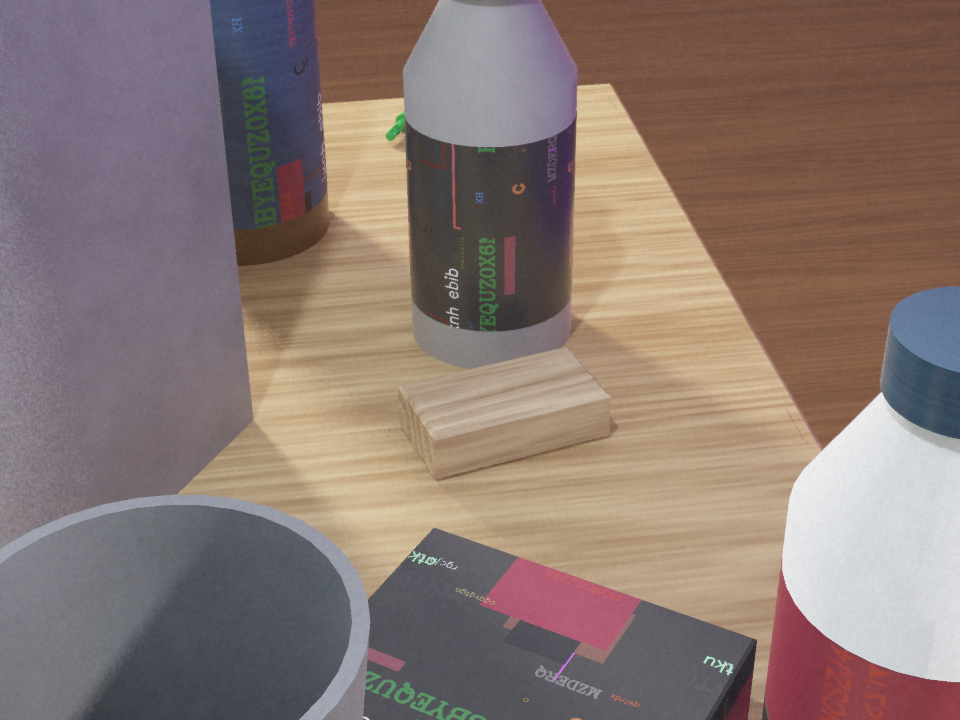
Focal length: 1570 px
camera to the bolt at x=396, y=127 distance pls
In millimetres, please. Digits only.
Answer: 662
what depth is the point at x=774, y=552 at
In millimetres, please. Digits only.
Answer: 434
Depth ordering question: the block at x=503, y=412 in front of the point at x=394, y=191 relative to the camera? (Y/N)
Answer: Y
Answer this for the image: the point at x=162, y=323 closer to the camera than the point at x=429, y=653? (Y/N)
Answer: N
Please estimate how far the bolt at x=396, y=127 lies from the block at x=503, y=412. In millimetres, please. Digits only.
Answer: 233
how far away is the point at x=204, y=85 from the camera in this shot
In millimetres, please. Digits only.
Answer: 424
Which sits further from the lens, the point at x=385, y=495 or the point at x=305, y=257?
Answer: point at x=305, y=257
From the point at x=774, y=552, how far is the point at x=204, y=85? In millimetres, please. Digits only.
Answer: 202
